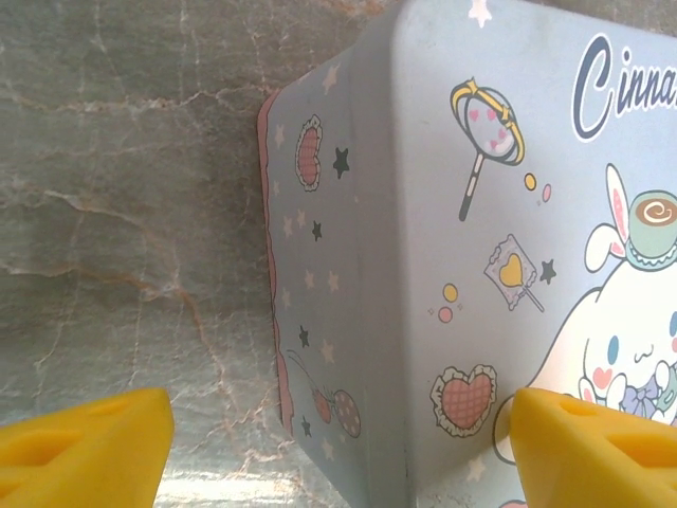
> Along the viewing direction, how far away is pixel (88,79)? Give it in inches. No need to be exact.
It's roughly 4 in from the lens.
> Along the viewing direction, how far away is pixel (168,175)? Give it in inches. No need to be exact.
It's roughly 5 in from the lens.
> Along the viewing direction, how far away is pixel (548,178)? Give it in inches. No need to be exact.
It's roughly 3 in from the lens.
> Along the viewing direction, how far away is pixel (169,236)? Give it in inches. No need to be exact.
It's roughly 5 in from the lens.
